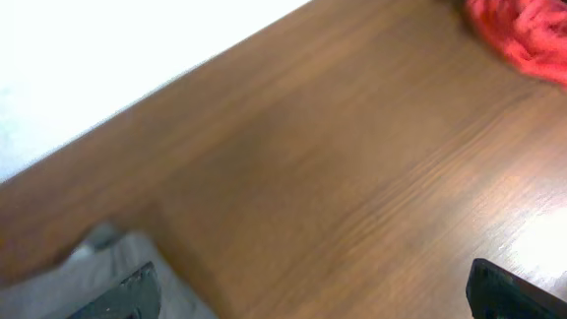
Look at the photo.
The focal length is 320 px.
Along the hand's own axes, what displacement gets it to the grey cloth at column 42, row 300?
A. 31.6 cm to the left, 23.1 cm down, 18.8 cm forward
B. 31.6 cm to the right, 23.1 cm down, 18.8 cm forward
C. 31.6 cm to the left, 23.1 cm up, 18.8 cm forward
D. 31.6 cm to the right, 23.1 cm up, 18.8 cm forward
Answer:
A
